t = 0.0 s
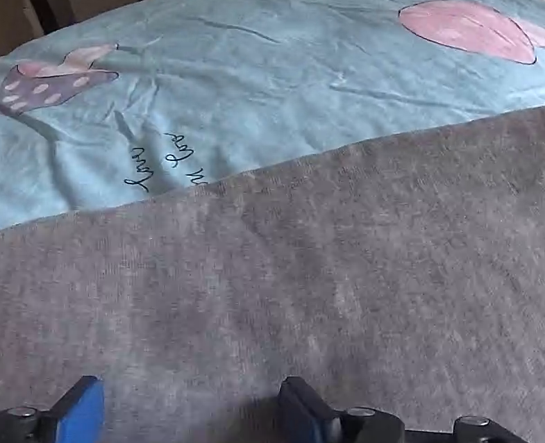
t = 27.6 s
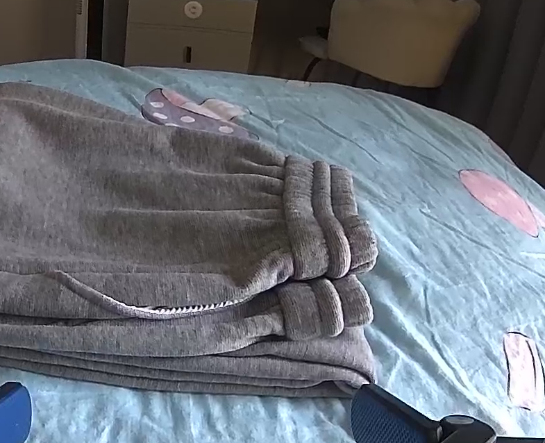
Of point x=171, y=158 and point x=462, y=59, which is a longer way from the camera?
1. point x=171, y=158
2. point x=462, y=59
2

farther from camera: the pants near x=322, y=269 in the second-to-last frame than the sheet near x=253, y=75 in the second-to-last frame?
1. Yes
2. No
2

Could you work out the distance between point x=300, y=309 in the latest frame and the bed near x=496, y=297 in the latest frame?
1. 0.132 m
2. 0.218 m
2

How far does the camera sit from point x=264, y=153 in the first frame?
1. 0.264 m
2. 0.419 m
1

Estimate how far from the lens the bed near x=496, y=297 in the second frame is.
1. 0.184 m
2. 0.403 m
2

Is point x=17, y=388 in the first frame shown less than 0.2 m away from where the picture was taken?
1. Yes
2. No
1

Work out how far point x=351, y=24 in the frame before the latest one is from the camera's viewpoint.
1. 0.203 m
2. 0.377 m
2

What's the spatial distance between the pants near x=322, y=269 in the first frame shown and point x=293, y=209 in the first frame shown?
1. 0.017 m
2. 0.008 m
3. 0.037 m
3

